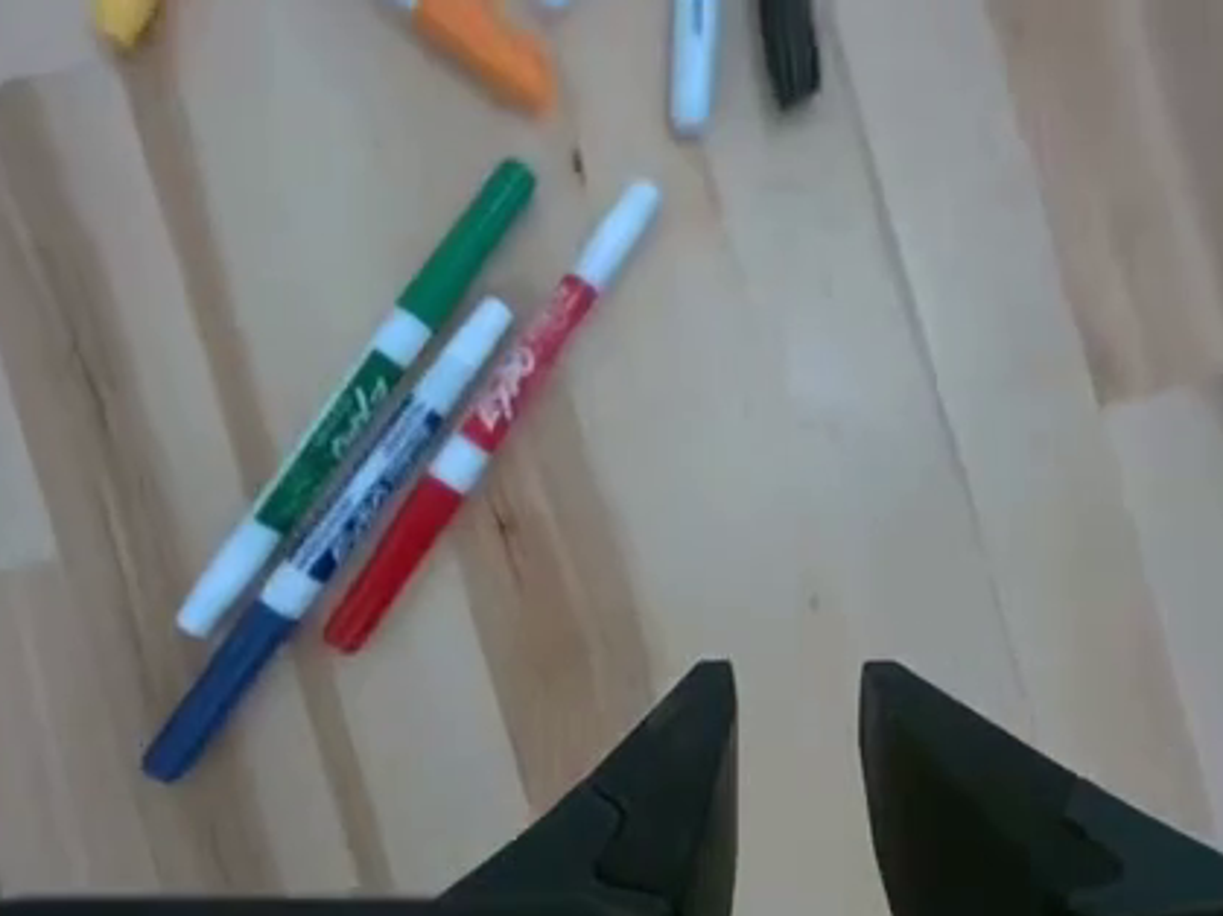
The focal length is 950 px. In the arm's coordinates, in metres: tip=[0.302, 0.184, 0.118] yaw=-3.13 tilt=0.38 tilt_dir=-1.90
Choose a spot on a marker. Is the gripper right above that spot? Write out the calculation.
Marker: at (433, 293)
Going straight down, the gripper lands at: (680, 601)
Offset right in the picture ~ -0.060 m
Offset up in the picture ~ 0.075 m
Picture right, in the arm's axes = (cos(yaw), sin(yaw)) = (cos(-3.13), sin(-3.13)) = (-1.000, -0.012)
Picture up, in the arm's axes = (-sin(yaw), cos(yaw)) = (0.012, -1.000)
Move = offset right * picture right + offset up * picture up = -0.060 * (-1.000, -0.012) + 0.075 * (0.012, -1.000) = (0.061, -0.074) m
Goal = tip + move = (0.302, 0.184) + (0.061, -0.074) = (0.363, 0.110) m
Distance to move = sqrt(0.061**2 + (-0.074)**2) = 0.096 m
Lined up (within 0.02 m)? 0.096 >= 0.02, so no
